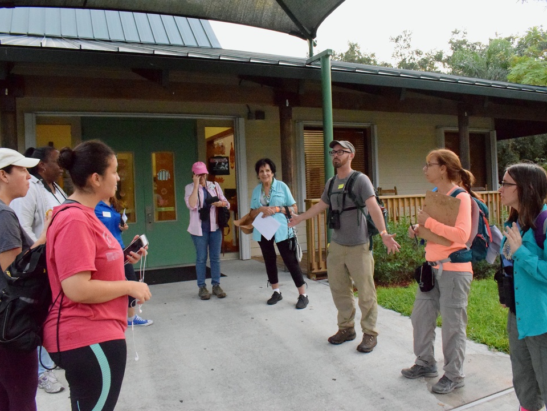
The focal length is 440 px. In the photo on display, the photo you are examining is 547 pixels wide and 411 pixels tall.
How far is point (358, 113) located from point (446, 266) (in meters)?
6.84

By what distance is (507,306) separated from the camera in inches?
97.3

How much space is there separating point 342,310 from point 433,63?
138 feet

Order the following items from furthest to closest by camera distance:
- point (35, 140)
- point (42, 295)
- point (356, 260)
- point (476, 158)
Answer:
point (476, 158)
point (35, 140)
point (356, 260)
point (42, 295)

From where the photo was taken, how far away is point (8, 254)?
208 cm

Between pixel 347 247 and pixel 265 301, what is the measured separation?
1864 mm

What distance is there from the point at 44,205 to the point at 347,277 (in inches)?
100

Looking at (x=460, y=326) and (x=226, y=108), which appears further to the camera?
(x=226, y=108)

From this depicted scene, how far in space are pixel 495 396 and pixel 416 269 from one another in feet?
3.31

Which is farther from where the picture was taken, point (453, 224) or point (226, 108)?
point (226, 108)

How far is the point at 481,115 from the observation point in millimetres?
9151

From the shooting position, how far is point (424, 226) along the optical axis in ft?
10.3

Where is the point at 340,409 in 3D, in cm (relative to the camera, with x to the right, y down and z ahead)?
(45, 137, 293)

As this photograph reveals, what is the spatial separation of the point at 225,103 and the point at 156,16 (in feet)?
11.2

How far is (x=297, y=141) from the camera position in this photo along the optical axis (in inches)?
345

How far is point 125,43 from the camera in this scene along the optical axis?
7445mm

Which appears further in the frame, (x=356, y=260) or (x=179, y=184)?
(x=179, y=184)

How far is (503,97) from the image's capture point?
8392mm

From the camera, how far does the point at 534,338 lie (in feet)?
7.39

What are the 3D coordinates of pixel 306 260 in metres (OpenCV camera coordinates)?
(0.58, 0.97, 7.70)

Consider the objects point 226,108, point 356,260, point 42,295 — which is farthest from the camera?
point 226,108

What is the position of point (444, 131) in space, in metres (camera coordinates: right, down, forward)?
(4.14, -1.80, 10.51)

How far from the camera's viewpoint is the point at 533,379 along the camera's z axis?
2.36 meters
